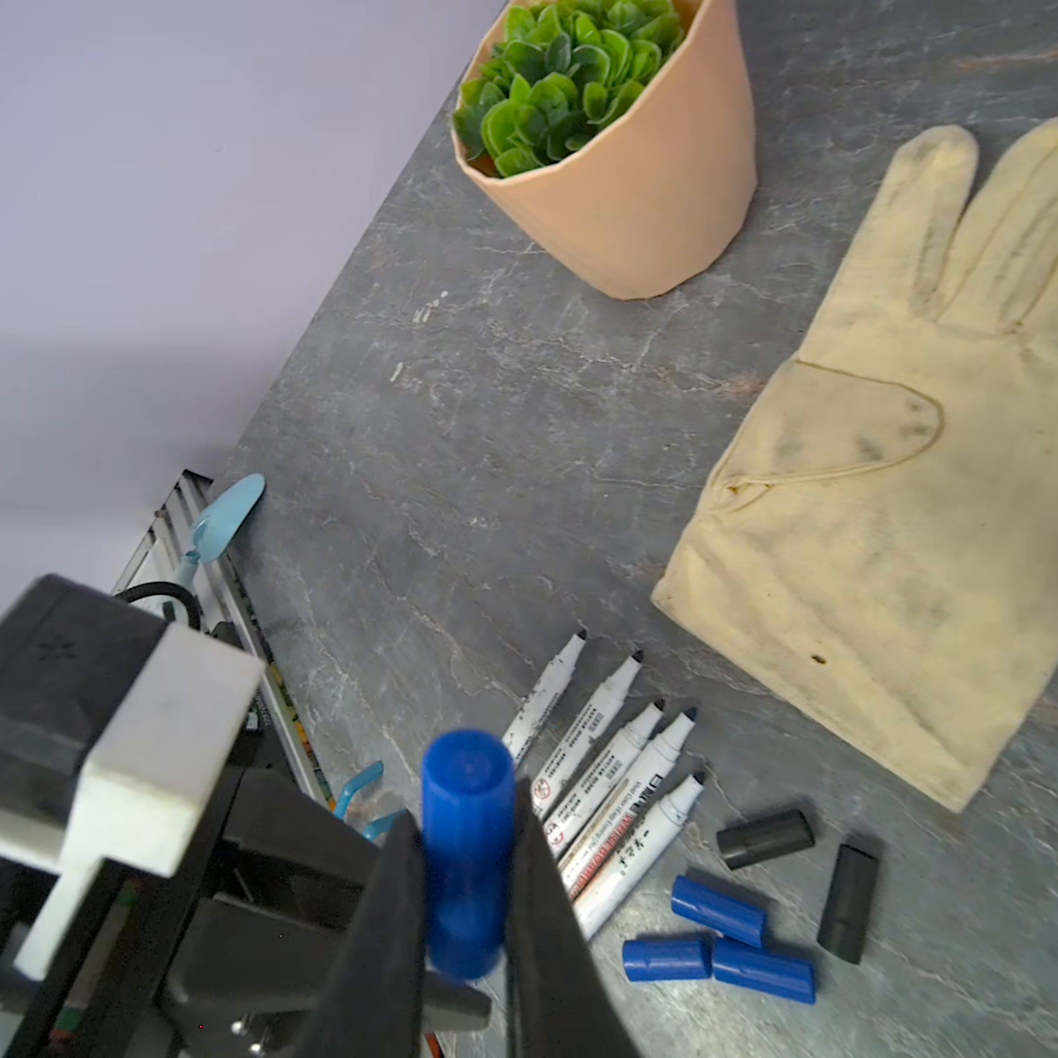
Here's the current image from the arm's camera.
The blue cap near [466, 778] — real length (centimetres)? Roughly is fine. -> That's around 4 cm.
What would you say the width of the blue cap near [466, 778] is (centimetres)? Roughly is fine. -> 1 cm wide.
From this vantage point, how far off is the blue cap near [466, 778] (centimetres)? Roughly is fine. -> It's 8 cm away.
